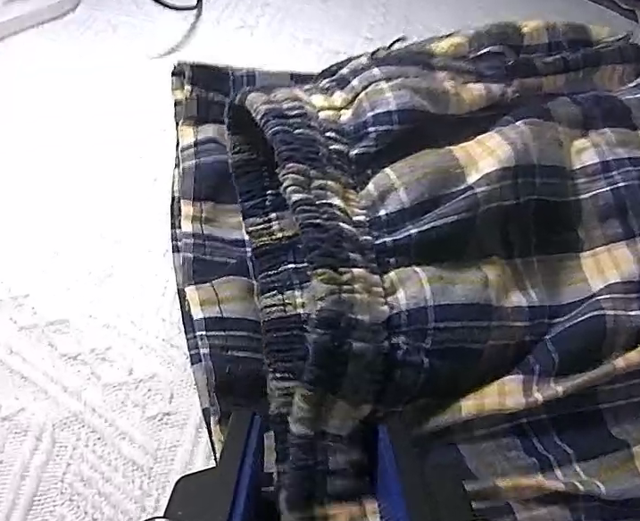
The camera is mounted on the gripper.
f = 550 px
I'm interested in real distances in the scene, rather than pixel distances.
[request] Could you work out the distance between point 493,305 and point 54,457? Round it.
[reply] 5 inches.
[request] which one closer to camera, point 264,79 or point 54,457?
[reply] Point 54,457.
[request] Could you check which is nearer to the camera, point 570,175 or point 142,96?
[reply] Point 570,175.
[request] is point 58,428 closer than 11 inches to the camera
(Y/N)
[reply] Y.
[request] Depth estimate for point 493,305, please. Round it.
[reply] 5 inches.
[request] Depth estimate for point 29,488, please. Round it.
[reply] 5 inches.
[request] distance between point 29,488 and point 264,79? Round it.
[reply] 7 inches.
